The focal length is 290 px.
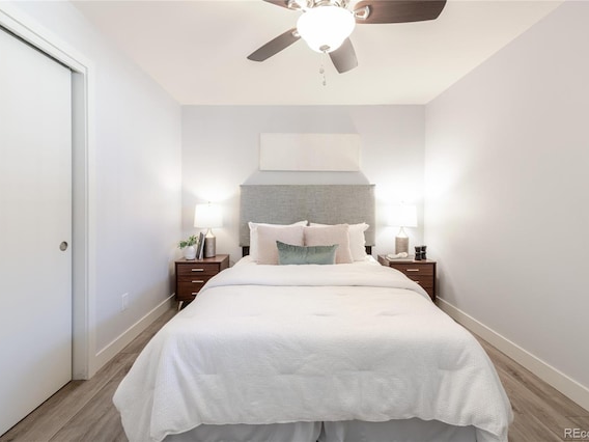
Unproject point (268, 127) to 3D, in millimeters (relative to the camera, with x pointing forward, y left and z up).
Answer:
(3719, 330, 1183)

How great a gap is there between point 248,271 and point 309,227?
102 cm

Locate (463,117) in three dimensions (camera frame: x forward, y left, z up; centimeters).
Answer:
(295, -171, 104)

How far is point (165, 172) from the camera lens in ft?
10.9

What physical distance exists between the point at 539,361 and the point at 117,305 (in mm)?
3206

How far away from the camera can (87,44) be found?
6.88 feet

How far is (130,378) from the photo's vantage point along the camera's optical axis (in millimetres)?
1421

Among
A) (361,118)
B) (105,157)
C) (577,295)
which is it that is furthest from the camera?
(361,118)

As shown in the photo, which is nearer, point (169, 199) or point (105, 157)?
point (105, 157)

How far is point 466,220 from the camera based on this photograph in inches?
115

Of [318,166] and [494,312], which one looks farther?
[318,166]

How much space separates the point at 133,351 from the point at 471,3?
3.53m

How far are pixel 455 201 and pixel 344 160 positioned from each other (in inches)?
53.3

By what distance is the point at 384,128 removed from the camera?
3708mm

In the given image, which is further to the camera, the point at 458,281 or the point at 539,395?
the point at 458,281

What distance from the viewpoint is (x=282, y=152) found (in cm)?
371

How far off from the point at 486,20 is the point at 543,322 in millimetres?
2151

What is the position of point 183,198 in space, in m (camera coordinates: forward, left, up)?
(3.79, 1.42, 0.29)

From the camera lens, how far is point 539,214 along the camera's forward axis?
208 cm

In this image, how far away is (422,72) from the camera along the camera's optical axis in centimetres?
281

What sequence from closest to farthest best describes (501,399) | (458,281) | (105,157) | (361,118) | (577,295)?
(501,399) → (577,295) → (105,157) → (458,281) → (361,118)

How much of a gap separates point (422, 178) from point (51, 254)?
374 cm

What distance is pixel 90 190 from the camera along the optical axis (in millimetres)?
2087
